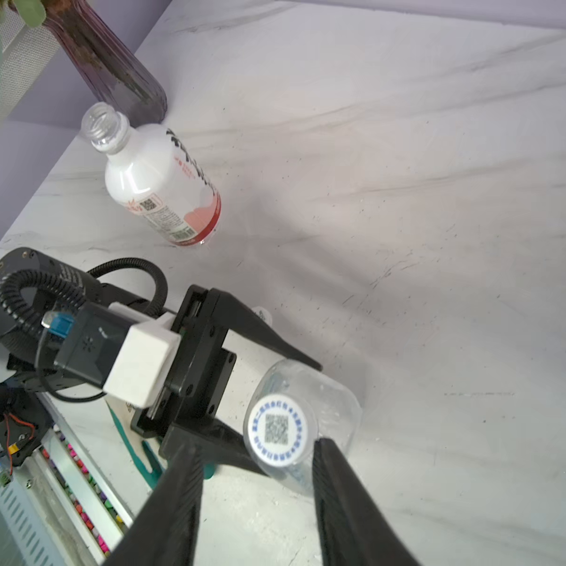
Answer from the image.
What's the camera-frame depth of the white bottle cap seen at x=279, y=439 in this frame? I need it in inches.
5.8 inches.
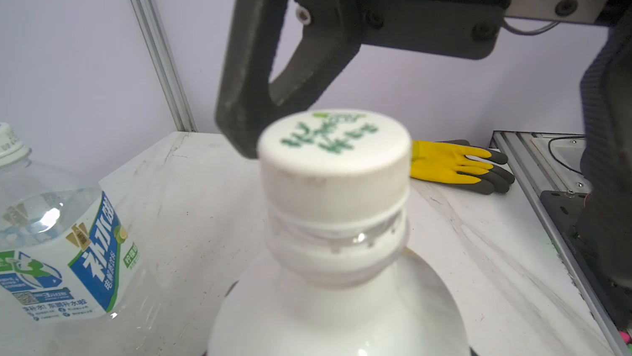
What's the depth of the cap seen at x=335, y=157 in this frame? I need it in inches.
1.9 inches.
